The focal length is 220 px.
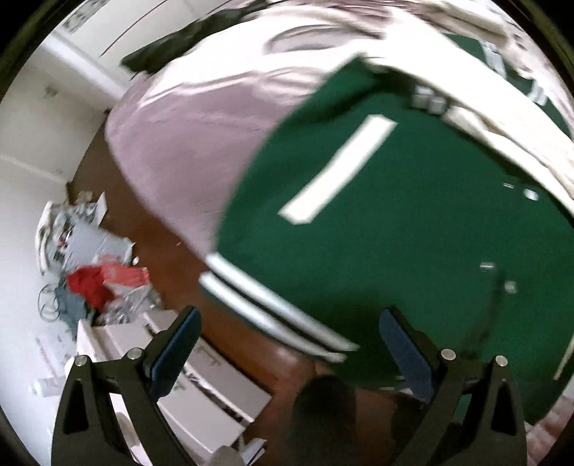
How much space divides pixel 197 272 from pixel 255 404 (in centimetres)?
52.5

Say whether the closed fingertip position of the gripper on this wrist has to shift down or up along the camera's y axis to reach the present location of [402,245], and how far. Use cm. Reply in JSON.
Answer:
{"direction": "up", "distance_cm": 3.3}

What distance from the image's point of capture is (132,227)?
0.974 m

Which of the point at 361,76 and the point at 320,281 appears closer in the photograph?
the point at 320,281

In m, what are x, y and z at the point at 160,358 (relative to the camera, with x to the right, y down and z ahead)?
(-0.048, 0.043, 0.064)

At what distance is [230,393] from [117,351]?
1.196 ft

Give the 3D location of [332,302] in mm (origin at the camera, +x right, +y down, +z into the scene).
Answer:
(33, 44, 155)

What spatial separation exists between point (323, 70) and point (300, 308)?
310 mm

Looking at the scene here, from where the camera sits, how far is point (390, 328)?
0.092 m

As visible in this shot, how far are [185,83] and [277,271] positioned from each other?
425 millimetres

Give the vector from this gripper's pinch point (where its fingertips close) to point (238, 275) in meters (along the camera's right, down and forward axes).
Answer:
(-0.039, -0.008, 0.044)

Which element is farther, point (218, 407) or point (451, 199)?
point (218, 407)

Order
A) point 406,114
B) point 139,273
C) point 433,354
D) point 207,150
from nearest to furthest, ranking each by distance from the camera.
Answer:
point 433,354 → point 406,114 → point 207,150 → point 139,273

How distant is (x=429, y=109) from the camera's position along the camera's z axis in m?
0.179

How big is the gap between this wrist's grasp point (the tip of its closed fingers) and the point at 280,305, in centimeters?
3.5

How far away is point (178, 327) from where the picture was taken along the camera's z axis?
8.4cm

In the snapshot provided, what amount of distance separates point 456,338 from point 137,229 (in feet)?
4.098

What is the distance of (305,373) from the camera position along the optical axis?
62.6 centimetres

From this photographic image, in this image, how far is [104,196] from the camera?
115.1cm

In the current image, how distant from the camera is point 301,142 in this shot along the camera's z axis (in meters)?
0.184

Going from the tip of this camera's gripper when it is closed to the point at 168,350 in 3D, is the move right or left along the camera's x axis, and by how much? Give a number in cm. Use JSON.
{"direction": "left", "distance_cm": 4.7}

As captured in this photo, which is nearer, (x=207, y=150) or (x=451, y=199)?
(x=451, y=199)

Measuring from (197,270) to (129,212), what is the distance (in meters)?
0.649

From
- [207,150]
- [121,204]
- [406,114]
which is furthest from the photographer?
[121,204]

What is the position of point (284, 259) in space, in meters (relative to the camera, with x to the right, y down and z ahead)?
(-0.002, 0.012, 0.165)

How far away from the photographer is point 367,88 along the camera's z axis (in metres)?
0.195

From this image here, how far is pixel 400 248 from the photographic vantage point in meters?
0.154
